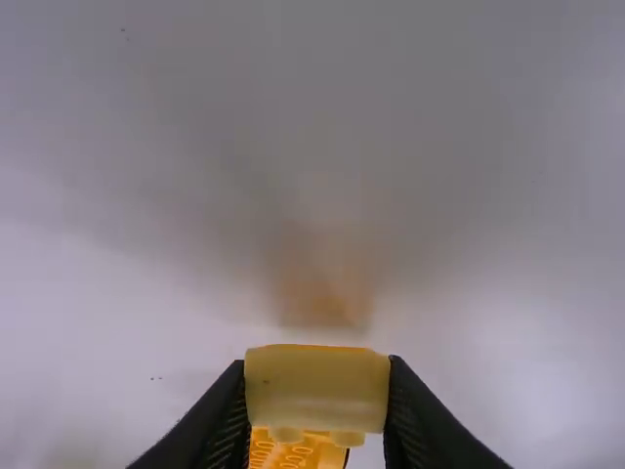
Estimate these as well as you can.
[request] Give the depth of the block at (317, 392) relative to the camera. In centimetres, please. Round it.
[reply] 8
[request] The spot at (459, 52) from the block at (317, 392), distance? In centimetres, please. Round it.
[reply] 7
[request] Can you see whether the spot at (402, 247) or the spot at (459, 52) is farther from the camera?
[reply] spot at (402, 247)
[request] i need the depth for the spot at (380, 291)
In centimetres, please. Round it.
[reply] 11
[request] What's nearer the camera in this picture, the spot at (408, 302) or the spot at (595, 153)?
[reply] spot at (595, 153)
[request] Depth estimate for the spot at (186, 267), please. In centimetres, please. Round it.
[reply] 11
[request] Can you tell how far the spot at (312, 315) is from the camera? In centimetres, please. Round it.
[reply] 13
